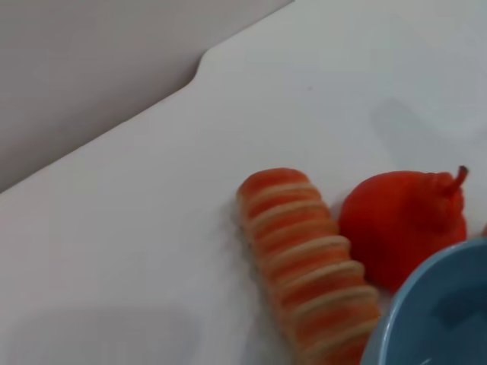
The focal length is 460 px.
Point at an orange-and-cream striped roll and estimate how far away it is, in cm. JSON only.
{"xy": [322, 299], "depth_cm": 26.1}
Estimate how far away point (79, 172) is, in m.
0.345
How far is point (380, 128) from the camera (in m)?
0.416
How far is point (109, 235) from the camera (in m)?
0.316
